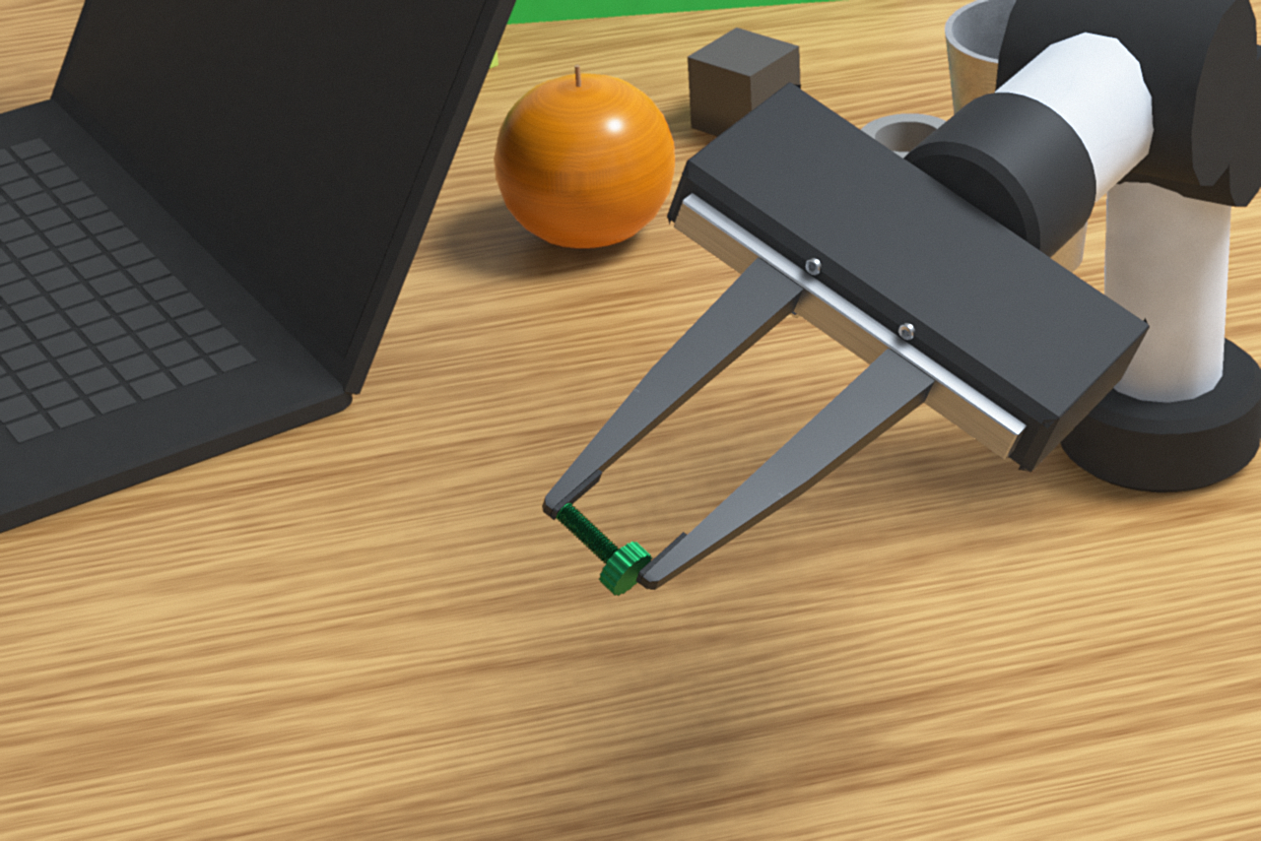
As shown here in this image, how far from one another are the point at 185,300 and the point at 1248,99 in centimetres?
54.3

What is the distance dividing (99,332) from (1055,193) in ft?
1.848

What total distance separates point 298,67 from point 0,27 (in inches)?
14.13

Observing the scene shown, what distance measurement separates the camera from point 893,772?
1064 mm

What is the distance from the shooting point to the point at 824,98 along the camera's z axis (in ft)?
4.954

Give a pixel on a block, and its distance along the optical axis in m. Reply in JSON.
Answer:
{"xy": [737, 77], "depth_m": 1.454}

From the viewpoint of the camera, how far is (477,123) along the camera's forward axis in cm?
151.0

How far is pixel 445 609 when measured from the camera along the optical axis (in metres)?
1.163

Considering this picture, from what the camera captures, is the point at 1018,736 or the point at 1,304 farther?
the point at 1,304

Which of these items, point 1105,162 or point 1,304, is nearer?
point 1105,162

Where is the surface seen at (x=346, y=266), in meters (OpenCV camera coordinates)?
(-0.124, -0.067, 1.294)

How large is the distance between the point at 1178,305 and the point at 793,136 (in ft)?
1.029

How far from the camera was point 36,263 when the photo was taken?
1.389 m

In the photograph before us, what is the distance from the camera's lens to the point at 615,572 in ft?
2.556

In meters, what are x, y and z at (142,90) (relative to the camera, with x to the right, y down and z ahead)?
(-0.240, -0.163, 1.462)

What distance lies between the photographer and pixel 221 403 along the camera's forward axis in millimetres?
1278

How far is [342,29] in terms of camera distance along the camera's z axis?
132.5 cm
